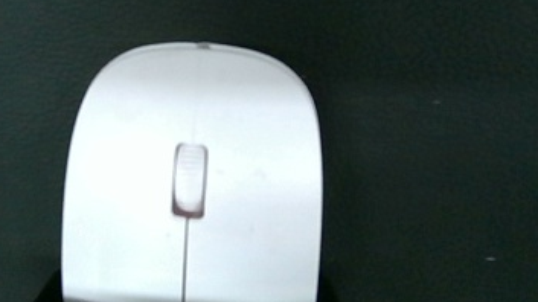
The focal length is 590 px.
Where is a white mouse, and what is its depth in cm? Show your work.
Position in the image: (189, 258)
Edge pixels: (63, 246), (319, 254)
Span in pixels = sqrt((319 - 63)^2 + (254 - 246)^2) = 256 px
True span ≈ 5.5 cm
Distance from the camera = focal length * true span / span in pixels = 590 * 5.5 / 256 = 12.7 cm
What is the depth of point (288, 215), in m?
0.122
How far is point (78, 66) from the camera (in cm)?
14.5
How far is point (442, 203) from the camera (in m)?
0.147
